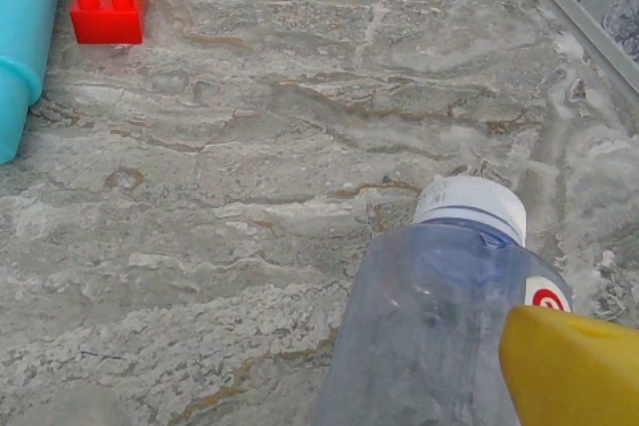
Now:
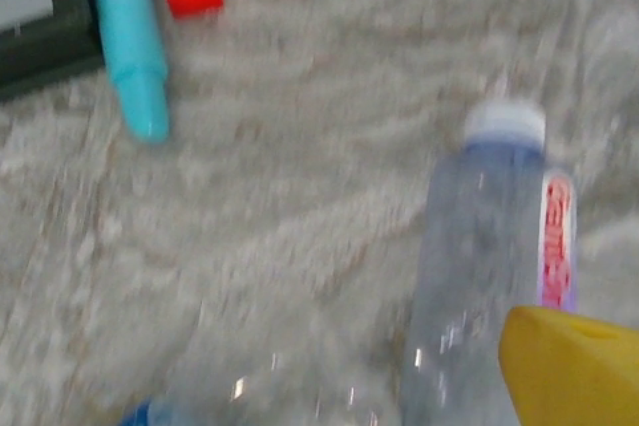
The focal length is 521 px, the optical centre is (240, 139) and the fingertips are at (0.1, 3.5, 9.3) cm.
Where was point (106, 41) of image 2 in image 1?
out of view
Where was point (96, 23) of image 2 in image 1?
out of view
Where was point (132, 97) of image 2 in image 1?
out of view
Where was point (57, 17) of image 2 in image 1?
out of view
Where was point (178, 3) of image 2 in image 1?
[84, 18]
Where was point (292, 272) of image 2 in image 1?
[126, 389]
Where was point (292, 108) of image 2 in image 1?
[191, 163]
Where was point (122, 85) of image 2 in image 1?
out of view
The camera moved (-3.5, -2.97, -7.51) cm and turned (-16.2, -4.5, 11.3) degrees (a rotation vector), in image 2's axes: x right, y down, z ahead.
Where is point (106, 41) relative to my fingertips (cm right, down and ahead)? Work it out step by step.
Same point in image 1: out of view, so can't triangulate
Estimated depth ≈ 27.8 cm
Right of the camera = (x - centre x) * depth / focal length = (106 - 240) * 27.8 / 521 = -7.2 cm
Down from the camera = (y - centre y) * depth / focal length = (41 - 139) * 27.8 / 521 = -5.2 cm
Offset = (right, down, depth) - fingertips = (-7.2, -5.2, 27.8) - (0.1, 3.5, 9.3) = (-7.3, -8.7, 18.5) cm
If I closed now, would that point be between the fingertips? no
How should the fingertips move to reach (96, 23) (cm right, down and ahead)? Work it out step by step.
Same point in image 1: out of view, so can't triangulate
Estimated depth ≈ 28.6 cm
Right of the camera ≈ -8.0 cm
Down from the camera ≈ -6.5 cm
Offset = (right, down, depth) - fingertips = (-8.0, -6.5, 28.6) - (0.1, 3.5, 9.3) = (-8.1, -10.0, 19.3) cm
If I closed now, would that point be between the fingertips? no
